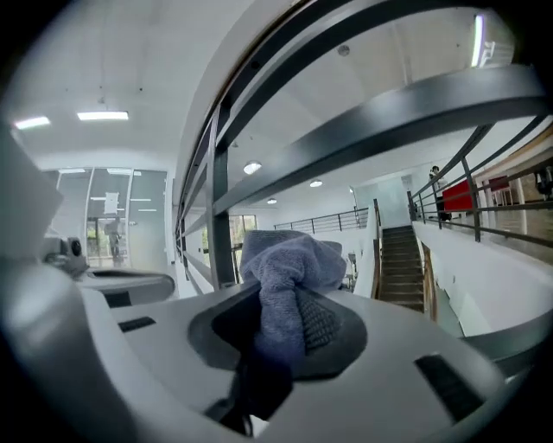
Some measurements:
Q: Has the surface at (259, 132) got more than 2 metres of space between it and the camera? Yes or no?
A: Yes.
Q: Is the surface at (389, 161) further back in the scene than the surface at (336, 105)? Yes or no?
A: Yes.
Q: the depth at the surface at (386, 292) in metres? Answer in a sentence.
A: By my estimate, the surface at (386, 292) is 2.69 metres from the camera.
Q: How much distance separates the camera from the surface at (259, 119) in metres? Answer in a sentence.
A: The camera sees the surface at (259, 119) at a depth of 3.23 metres.
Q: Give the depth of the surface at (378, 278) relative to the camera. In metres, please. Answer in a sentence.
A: The surface at (378, 278) has a depth from the camera of 3.00 metres.
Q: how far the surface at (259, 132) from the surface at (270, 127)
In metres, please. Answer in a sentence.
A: In the real scene, the surface at (259, 132) and the surface at (270, 127) are separated by 0.41 metres, point to point.
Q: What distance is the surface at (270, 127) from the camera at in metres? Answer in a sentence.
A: The z-distance from the camera to the surface at (270, 127) is 3.62 metres.
